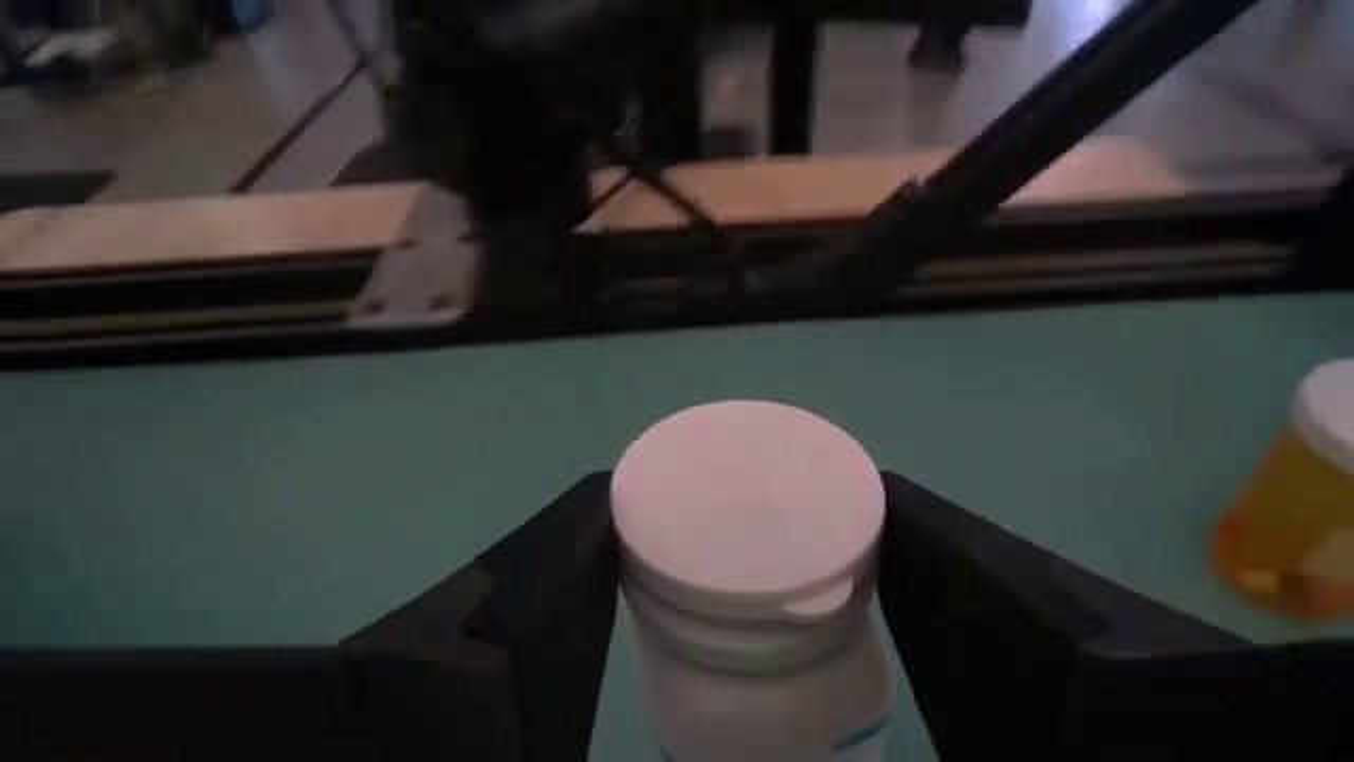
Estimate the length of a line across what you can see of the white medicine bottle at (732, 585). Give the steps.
Actual size: about 3.4 cm
Edges: (623, 594), (874, 575)
Apparent size = sqrt((874 - 623)^2 + (594 - 575)^2) = 252 px
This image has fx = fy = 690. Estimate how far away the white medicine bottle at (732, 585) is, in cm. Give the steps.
Depth = focal length * actual size / apparent size = 690 * 3.4 / 252 = 9.3 cm
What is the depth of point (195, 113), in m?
3.01
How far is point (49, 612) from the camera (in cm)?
22.7
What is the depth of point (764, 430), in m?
0.10
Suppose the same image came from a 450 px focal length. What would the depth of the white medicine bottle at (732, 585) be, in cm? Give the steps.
Depth = focal length * actual size / apparent size = 450 * 3.4 / 252 = 6.1 cm
